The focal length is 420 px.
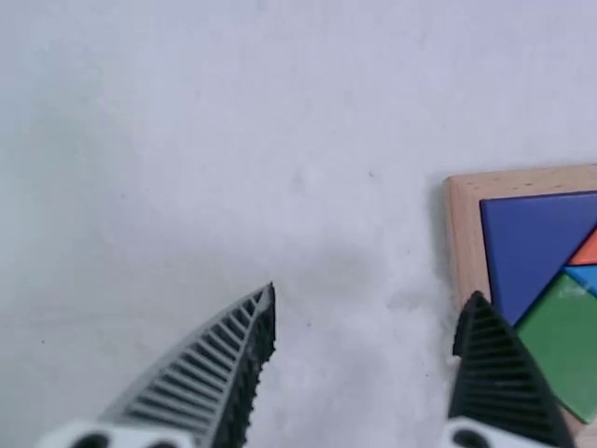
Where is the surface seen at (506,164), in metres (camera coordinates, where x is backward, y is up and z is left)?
(-0.159, 0.024, -0.077)

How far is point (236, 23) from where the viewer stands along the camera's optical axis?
0.590 ft

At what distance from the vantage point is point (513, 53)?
0.537 feet

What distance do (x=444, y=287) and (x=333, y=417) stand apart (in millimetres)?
63

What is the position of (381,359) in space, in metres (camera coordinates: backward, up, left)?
(-0.156, -0.049, -0.030)

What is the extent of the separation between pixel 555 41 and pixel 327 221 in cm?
11.2

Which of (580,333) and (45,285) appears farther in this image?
(45,285)

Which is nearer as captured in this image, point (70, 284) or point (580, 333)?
point (580, 333)

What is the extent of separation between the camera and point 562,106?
0.521ft

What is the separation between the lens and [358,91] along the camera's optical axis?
170 millimetres

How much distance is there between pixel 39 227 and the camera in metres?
0.180

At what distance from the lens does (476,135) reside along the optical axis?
162 mm

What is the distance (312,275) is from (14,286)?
0.125m

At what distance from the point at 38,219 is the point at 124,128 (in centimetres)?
5.3

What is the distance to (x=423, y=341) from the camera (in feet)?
0.508

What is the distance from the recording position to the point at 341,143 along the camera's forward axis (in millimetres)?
168

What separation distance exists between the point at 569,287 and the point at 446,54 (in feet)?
0.321

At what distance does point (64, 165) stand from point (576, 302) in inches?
8.08

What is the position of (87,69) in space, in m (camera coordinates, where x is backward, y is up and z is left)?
(-0.186, 0.070, 0.094)

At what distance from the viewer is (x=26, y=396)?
170 mm

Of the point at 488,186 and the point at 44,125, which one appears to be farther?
the point at 44,125
